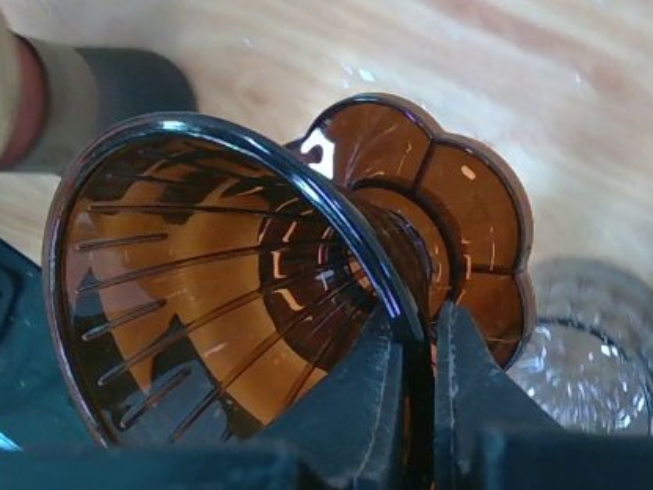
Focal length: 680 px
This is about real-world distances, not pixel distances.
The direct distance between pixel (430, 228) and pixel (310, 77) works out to 25 cm.
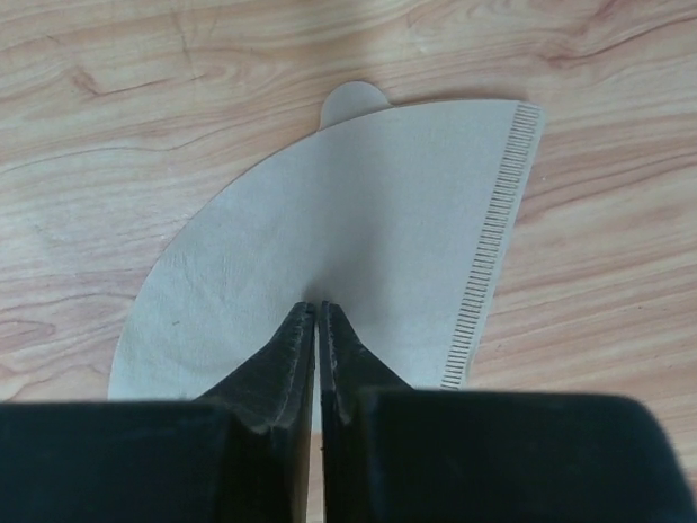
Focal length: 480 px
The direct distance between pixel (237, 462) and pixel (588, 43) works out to 13 cm.
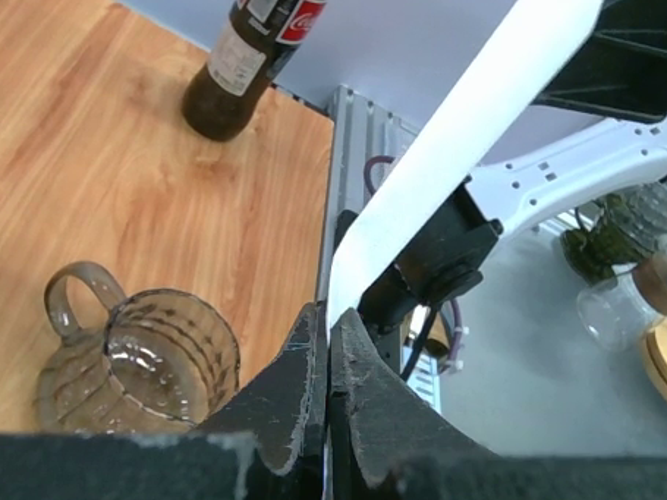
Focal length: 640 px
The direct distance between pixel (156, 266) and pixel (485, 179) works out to 26 cm.
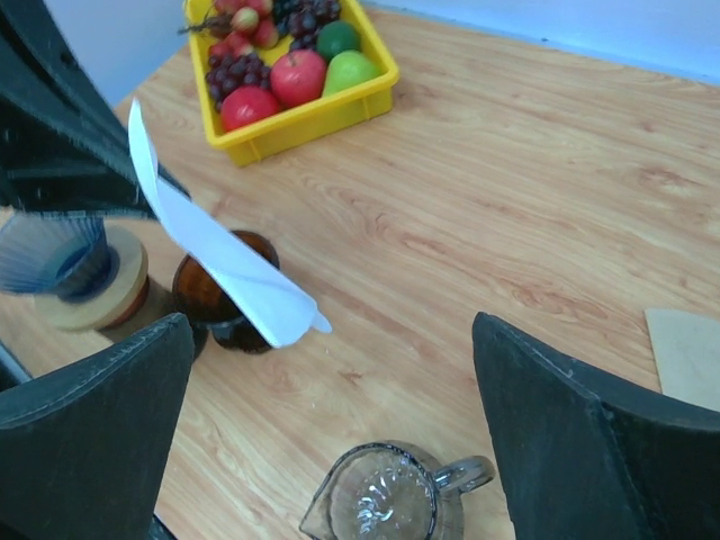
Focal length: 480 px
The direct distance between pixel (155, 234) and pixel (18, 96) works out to 43 cm.
